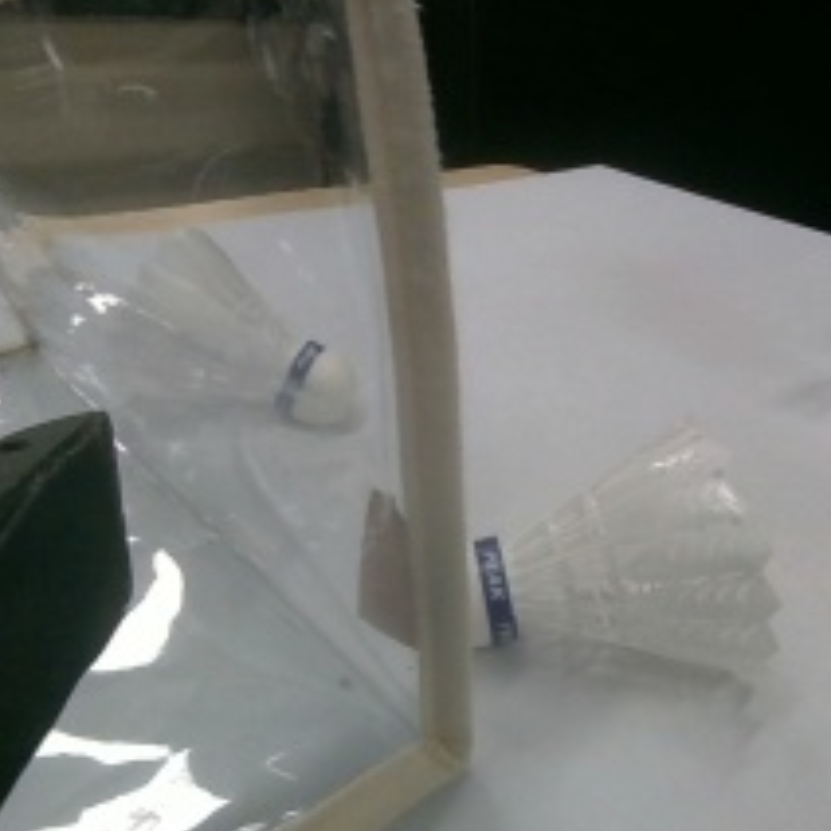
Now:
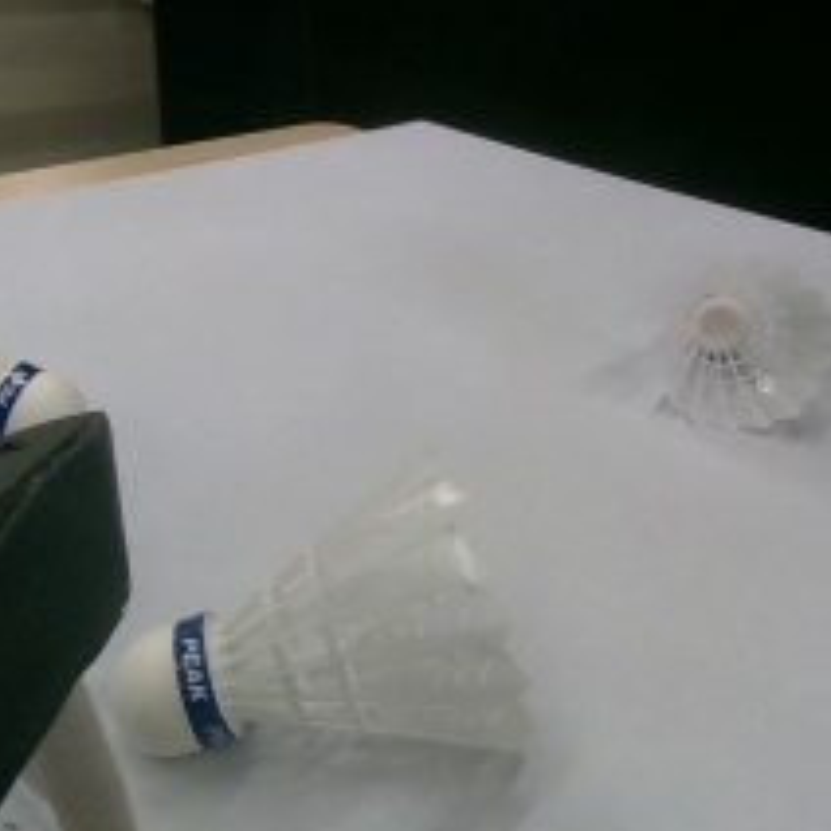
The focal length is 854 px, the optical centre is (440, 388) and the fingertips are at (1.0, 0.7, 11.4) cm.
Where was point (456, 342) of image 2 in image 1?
[656, 359]
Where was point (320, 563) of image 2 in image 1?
[598, 499]
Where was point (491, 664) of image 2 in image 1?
[749, 586]
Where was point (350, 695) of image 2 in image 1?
[621, 606]
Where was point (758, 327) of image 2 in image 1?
out of view
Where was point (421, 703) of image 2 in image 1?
[683, 617]
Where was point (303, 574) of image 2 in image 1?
[583, 508]
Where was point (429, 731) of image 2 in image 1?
[683, 646]
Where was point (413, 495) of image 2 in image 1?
[681, 449]
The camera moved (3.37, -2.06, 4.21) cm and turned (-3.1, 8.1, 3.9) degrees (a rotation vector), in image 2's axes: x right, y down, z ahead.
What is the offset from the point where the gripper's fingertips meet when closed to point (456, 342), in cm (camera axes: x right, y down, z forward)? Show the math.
In image 1: (656, 359)
Lens distortion: small
With the camera's turn undone = (656, 359) rotated by (3.1, -8.1, -3.9) degrees = (528, 304)
Disparity in x = 528 - 456 = 72 px
Pixels from centre = 528 - 440 = 88 px
Depth = (focal length · move right - pixels from centre · move ahead) / disparity = (854 · 3.37 - 88 · 4.21) / 72 = (2877.98 - 370.48) / 72 = 2507.5 / 72 = 34.8 cm
Right of the camera = (x - centre x) · depth / focal length = (456 - 440) · 34.8 / 854 = 0.7 cm
Down from the camera = (y - centre y) · depth / focal length = (342 - 388) · 34.8 / 854 = -1.9 cm
From the fingertips = (right, down, depth) - fingertips = (0.7, -1.9, 34.8) - (1.0, 0.7, 11.4) = (-0.3, -2.6, 23.4) cm
Between the fingers? no
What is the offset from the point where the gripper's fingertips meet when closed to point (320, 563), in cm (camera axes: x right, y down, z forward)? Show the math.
In image 1: (598, 499)
Lens distortion: small
With the camera's turn undone = (598, 499) rotated by (3.1, -8.1, -3.9) degrees = (481, 444)
Disparity in x = 481 - 320 = 161 px
Pixels from centre = 481 - 440 = 41 px
Depth = (focal length · move right - pixels from centre · move ahead) / disparity = (854 · 3.37 - 41 · 4.21) / 161 = (2877.98 - 172.61) / 161 = 2705.37 / 161 = 16.8 cm
Right of the camera = (x - centre x) · depth / focal length = (320 - 440) · 16.8 / 854 = -2.4 cm
Down from the camera = (y - centre y) · depth / focal length = (563 - 388) · 16.8 / 854 = 3.4 cm
From the fingertips = (right, down, depth) - fingertips = (-2.4, 3.4, 16.8) - (1.0, 0.7, 11.4) = (-3.4, 2.7, 5.4) cm
Between the fingers? no
